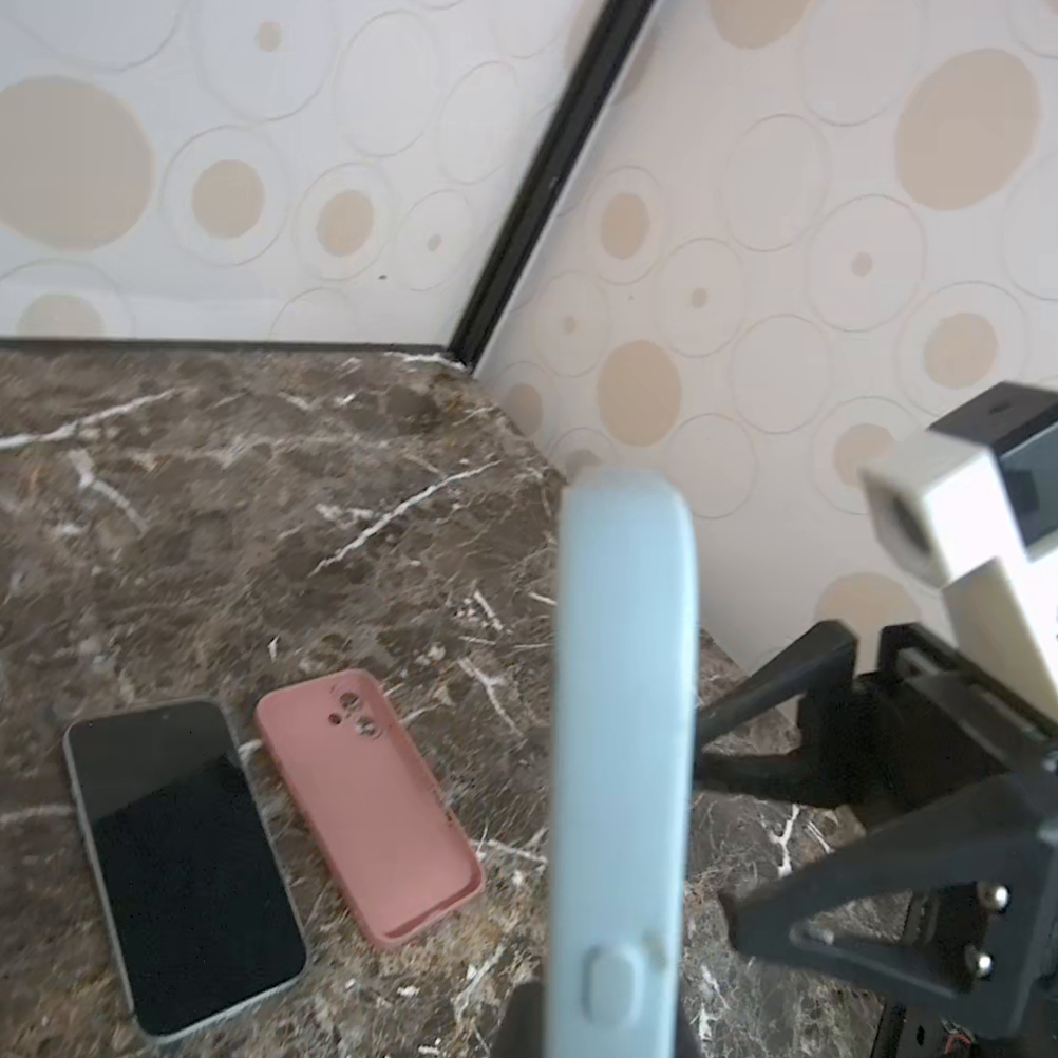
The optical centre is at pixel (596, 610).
Input: What are the camera-frame x, y, z coordinates of the bare dark phone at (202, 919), in inches? The axes are x right, y down, z forward.
Output: -6.8, 4.9, 12.5
